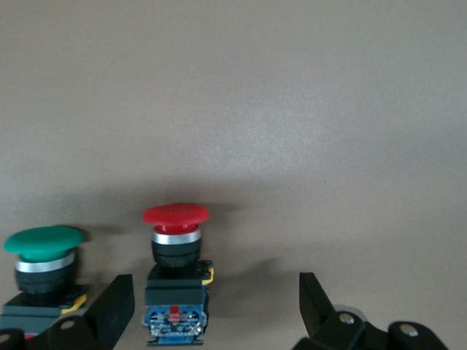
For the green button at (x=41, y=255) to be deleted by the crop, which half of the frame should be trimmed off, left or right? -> Left
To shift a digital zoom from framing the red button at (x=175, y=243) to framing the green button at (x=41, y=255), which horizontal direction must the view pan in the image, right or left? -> Left
